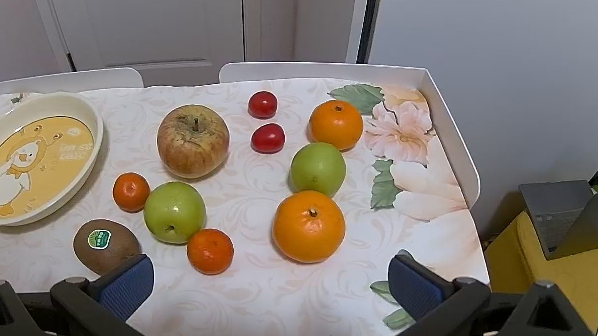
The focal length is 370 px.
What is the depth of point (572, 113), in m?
0.592
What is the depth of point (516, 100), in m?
0.572
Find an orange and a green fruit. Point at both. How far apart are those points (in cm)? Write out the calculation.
Orange: pixel (308, 227), depth ≈ 28.4 cm
Green fruit: pixel (316, 165), depth ≈ 32.4 cm
Offset in the image plane ≈ 5.1 cm
Depth offset = 32.4 - 28.4 = 4.0 cm
Total distance = √(offset in the image plane² + depth offset²) = √(5.1² + 4.0²) = 6.5 cm
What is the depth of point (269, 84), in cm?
45.3
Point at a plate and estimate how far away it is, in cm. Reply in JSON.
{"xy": [33, 156], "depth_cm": 37.9}
